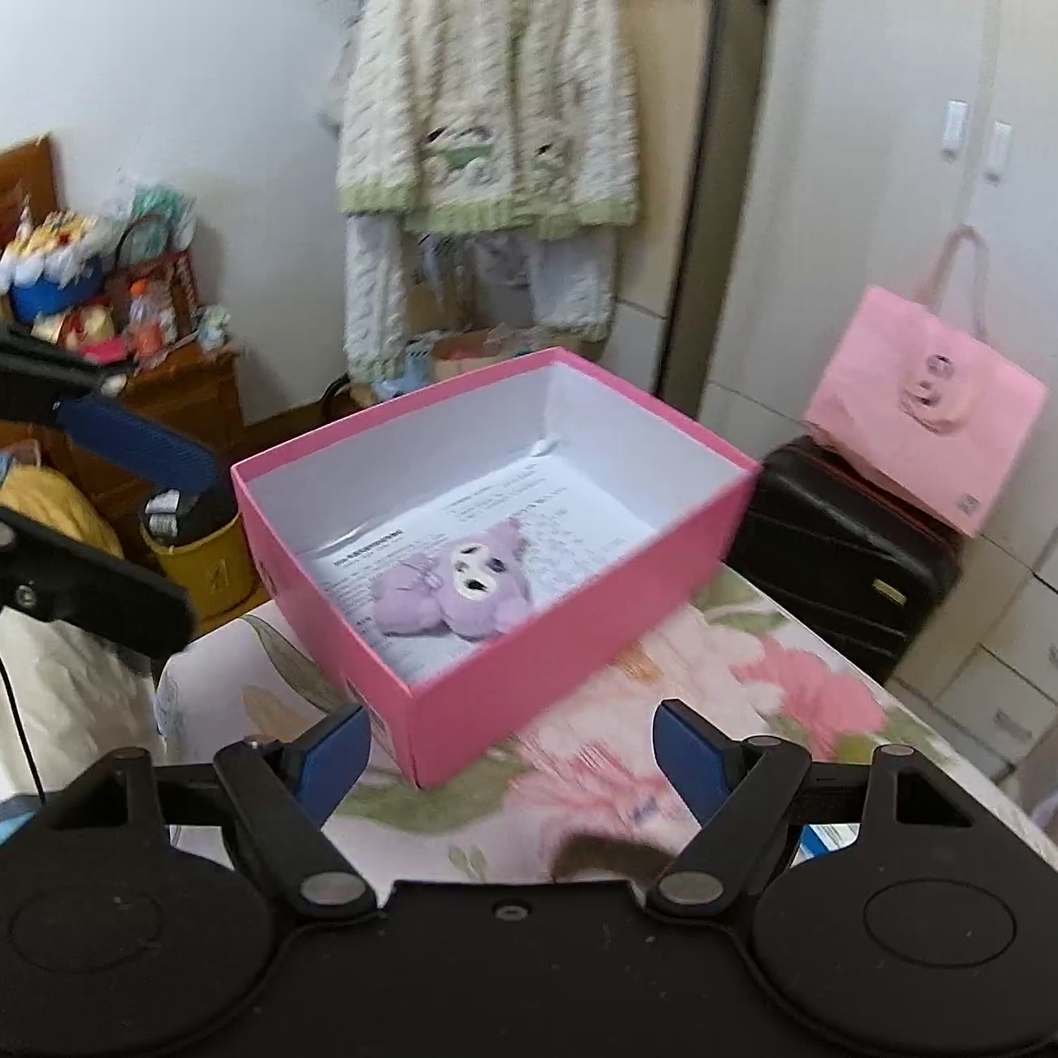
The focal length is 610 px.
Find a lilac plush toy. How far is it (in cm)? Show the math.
Position in the image: (470, 589)
Endpoints: (376, 623), (522, 569)
Span in the image = √((522 - 376)² + (623 - 569)²) = 156 px
True span ≈ 10.1 cm
Distance = focal length × true span / span in the image = 610 × 10.1 / 156 = 39.5 cm
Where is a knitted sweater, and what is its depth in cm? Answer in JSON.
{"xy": [489, 115], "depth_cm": 76.4}
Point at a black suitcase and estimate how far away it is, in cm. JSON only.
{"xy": [859, 563], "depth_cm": 75.6}
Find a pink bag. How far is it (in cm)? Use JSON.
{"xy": [928, 409], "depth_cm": 67.0}
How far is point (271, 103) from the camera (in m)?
1.01
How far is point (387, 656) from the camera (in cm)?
37.7
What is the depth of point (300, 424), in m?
1.67
